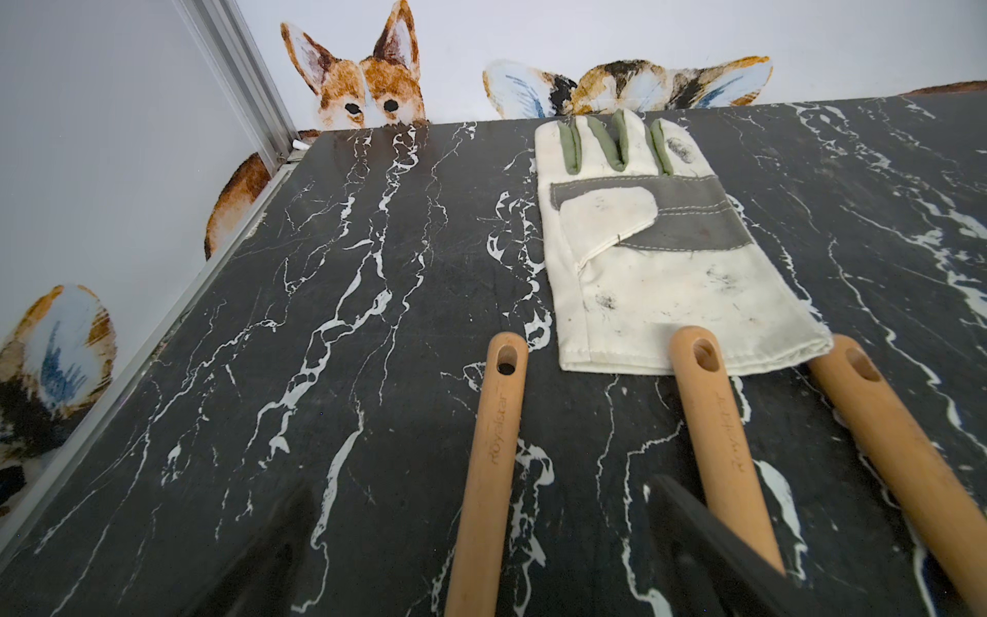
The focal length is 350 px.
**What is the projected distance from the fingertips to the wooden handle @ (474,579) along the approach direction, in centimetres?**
0.5cm

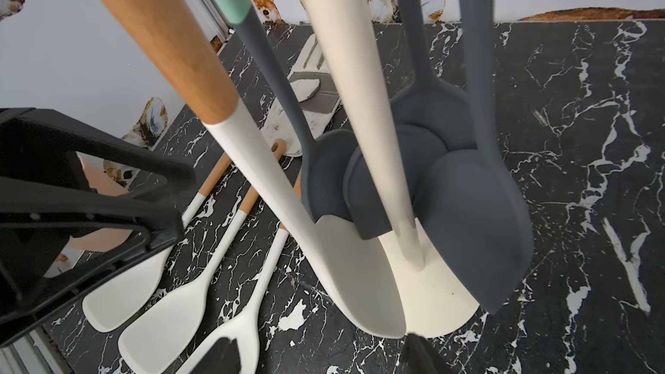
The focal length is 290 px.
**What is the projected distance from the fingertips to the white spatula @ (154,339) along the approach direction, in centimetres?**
18.6cm

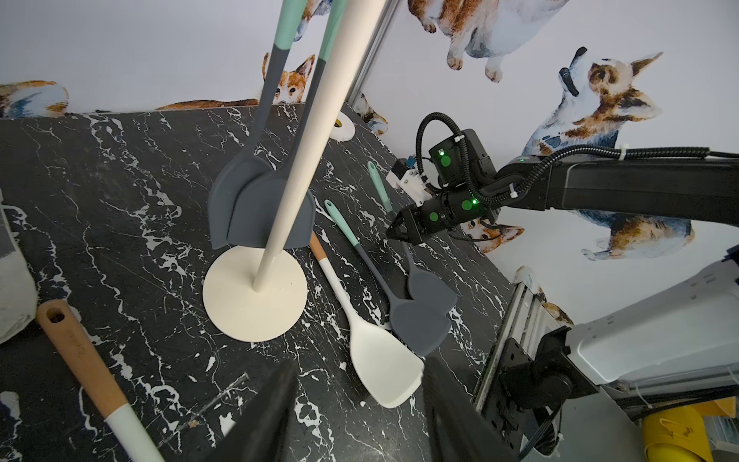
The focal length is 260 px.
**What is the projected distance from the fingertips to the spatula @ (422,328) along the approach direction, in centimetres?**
27.2cm

